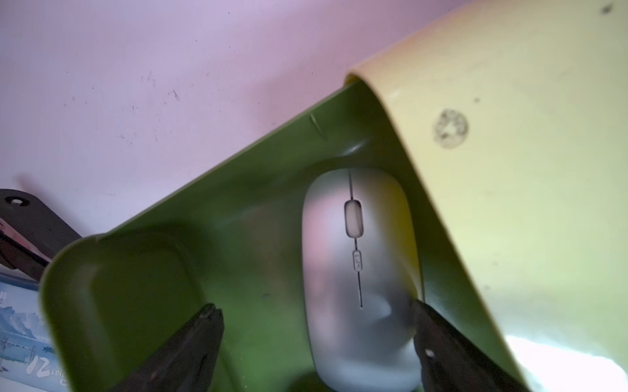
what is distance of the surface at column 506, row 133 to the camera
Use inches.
Close to 2.2 in.
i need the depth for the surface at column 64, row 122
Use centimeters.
That's 29.0 cm.
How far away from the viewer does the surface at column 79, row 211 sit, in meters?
The camera is 0.281 m from the surface at column 79, row 211.
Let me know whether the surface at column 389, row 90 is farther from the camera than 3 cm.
yes
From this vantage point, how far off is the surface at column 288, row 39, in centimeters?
Roughly 29.5 cm from the viewpoint.
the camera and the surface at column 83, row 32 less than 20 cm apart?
no
